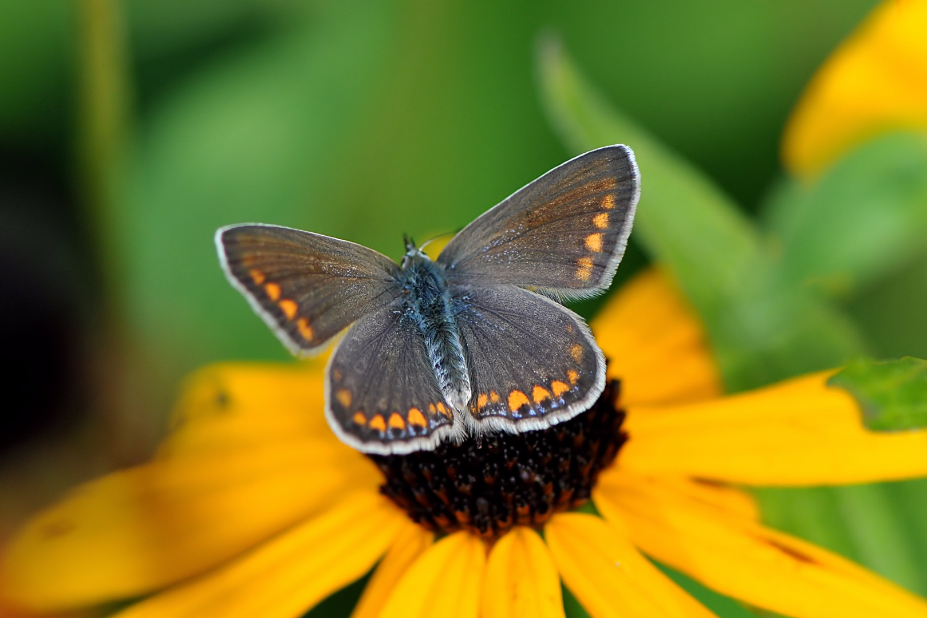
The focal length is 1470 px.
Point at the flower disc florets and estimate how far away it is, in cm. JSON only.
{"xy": [507, 472], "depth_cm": 9.4}
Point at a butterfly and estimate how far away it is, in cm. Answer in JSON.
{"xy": [452, 311], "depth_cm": 9.6}
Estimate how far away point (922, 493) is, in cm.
10.2
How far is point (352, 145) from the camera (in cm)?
13.3
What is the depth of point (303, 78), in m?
0.135
